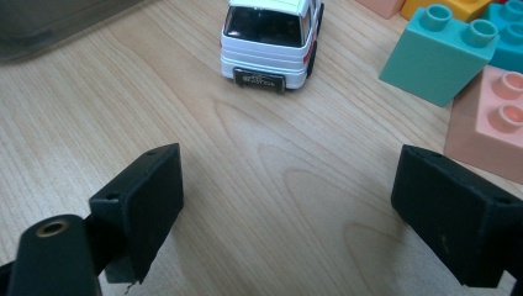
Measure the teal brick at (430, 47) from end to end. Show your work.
Actual size: about 3.1 cm
Edges: (403, 34), (478, 72)
Size in the image = sqrt((478 - 403)^2 + (72 - 34)^2) = 84 px
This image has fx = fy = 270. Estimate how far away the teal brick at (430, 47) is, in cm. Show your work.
Distance from the camera = focal length * actual size / size in the image = 270 * 3.1 / 84 = 10.0 cm
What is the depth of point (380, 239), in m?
0.094
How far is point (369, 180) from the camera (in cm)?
10.5
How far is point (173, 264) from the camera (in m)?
0.091
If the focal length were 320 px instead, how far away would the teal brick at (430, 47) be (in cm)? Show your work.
Distance from the camera = focal length * actual size / size in the image = 320 * 3.1 / 84 = 11.8 cm
